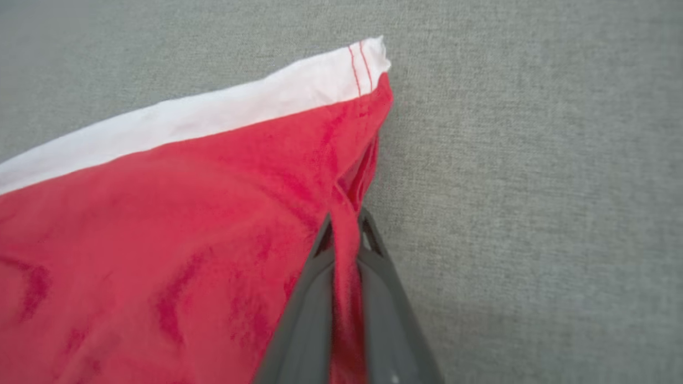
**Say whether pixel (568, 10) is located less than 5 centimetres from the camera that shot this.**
No

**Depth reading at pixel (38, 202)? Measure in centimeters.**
14.6 centimetres

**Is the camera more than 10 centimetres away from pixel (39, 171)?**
Yes

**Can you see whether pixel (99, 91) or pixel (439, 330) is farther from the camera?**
Pixel (99, 91)

